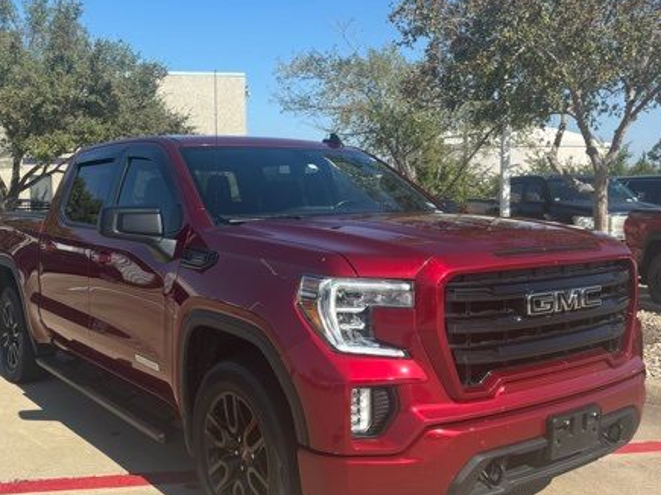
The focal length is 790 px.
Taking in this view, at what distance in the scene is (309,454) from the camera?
3019 millimetres

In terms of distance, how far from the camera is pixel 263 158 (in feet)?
15.0

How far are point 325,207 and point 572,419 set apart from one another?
175 centimetres

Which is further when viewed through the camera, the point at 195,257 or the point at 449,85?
the point at 449,85

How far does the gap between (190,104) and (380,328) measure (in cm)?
3939

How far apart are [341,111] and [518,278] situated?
1879cm

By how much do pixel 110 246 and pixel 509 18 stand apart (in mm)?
5021

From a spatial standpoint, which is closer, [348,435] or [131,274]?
[348,435]

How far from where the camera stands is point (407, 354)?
2.96m

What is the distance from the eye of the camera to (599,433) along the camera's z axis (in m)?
3.44

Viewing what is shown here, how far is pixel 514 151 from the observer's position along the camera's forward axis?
29.5m

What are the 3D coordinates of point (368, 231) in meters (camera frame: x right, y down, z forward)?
(0.17, -0.07, 3.48)

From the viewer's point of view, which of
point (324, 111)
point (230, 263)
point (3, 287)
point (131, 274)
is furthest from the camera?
point (324, 111)

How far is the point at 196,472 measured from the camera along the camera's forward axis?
4.19 meters

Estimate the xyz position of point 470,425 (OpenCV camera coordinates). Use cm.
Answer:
(53, 68, 299)

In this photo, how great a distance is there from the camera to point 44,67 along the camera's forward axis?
72.1 ft

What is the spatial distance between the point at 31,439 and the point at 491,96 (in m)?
5.88

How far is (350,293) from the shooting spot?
300 centimetres

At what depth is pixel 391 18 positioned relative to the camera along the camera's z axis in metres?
9.56

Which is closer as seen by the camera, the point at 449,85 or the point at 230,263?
the point at 230,263

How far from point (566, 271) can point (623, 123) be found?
6018mm

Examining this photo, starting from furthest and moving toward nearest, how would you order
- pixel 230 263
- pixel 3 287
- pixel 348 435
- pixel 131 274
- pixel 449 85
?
pixel 449 85 > pixel 3 287 > pixel 131 274 > pixel 230 263 > pixel 348 435

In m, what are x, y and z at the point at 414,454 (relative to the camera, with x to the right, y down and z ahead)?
(0.31, 0.77, 2.91)
